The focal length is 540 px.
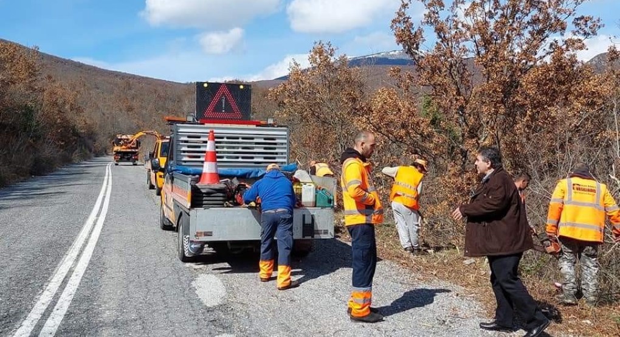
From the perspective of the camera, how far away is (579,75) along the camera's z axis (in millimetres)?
8422

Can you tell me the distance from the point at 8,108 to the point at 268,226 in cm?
2729

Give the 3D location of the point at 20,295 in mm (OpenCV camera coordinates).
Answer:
(-3231, 1417, 6020)

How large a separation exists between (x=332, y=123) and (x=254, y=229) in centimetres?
866

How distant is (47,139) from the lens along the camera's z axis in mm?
39375

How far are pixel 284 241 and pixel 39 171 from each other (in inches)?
1016

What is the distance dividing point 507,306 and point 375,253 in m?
1.33

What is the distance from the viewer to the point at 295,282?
268 inches

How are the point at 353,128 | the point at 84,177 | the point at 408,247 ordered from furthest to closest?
the point at 84,177, the point at 353,128, the point at 408,247

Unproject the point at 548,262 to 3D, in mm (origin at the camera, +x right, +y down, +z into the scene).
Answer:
(3131, 1233, 7066)

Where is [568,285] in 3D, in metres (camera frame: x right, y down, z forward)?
(2.74, 1.24, 5.71)

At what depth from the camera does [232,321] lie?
205 inches

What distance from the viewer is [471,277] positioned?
7.04 m

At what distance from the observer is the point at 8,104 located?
93.8ft

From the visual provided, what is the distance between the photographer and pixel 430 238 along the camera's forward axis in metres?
9.71

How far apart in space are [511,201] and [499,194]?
153 millimetres

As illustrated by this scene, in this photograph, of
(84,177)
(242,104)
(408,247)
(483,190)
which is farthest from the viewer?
(84,177)

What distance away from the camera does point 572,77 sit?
27.4ft

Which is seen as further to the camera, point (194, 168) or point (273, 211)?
point (194, 168)

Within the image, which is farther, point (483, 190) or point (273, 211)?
point (273, 211)

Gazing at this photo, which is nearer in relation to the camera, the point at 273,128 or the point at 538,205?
the point at 538,205

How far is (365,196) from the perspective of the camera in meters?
5.27

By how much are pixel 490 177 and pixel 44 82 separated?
6162 centimetres
